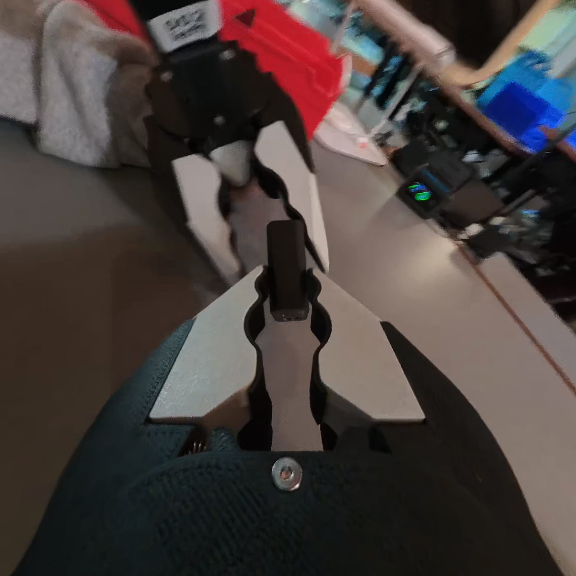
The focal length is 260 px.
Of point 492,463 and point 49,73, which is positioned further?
point 49,73

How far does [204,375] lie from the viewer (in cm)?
7.4

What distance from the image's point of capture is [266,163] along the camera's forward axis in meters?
0.167

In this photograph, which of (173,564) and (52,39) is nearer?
(173,564)

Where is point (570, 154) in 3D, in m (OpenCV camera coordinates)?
(1.262, -0.594, 1.173)

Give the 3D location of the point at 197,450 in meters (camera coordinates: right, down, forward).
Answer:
(-0.022, 0.039, 0.062)

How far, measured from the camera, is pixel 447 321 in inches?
12.31

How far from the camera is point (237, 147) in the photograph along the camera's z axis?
0.185 m

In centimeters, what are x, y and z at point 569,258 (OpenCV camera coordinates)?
(151.2, -15.4, 139.5)

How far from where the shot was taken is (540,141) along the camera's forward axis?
1.452 meters

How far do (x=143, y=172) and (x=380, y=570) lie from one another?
0.934 feet

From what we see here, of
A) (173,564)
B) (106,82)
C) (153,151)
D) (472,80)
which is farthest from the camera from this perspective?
(472,80)

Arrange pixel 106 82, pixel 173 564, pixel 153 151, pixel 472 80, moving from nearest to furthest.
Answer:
pixel 173 564 < pixel 153 151 < pixel 106 82 < pixel 472 80

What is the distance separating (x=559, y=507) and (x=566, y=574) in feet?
0.165

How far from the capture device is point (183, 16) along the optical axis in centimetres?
13.8

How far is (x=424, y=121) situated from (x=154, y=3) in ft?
8.917

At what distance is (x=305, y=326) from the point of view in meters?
0.218

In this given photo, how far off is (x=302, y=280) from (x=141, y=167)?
0.197m

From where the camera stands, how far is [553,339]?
1.362 ft

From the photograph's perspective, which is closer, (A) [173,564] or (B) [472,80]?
(A) [173,564]

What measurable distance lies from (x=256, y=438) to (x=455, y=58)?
549 millimetres

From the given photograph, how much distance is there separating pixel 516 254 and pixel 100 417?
331.4cm

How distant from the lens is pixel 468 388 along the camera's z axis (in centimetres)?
26.3
